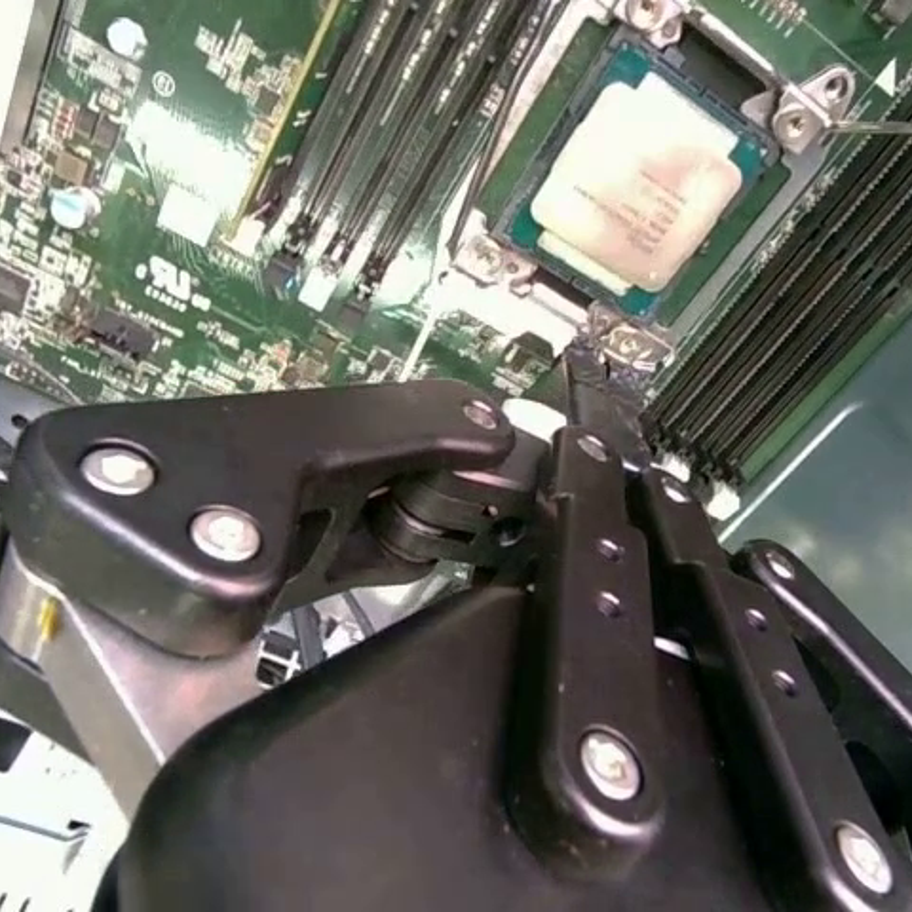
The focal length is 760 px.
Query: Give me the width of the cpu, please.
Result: About 43 mm.
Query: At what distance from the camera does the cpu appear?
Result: About 187 mm.
